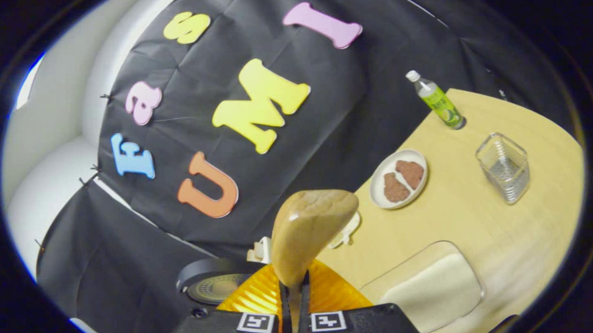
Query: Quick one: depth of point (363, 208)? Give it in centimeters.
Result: Somewhere near 62.0 centimeters.
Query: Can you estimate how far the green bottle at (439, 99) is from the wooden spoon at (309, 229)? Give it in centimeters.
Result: roughly 50.6 centimeters
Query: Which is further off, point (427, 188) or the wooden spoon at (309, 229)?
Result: Farther: point (427, 188)
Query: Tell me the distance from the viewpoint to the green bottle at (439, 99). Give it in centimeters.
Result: Around 36.4 centimeters.
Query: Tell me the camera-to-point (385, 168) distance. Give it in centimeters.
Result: 61.0 centimeters.
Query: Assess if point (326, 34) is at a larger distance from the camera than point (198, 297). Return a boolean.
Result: true
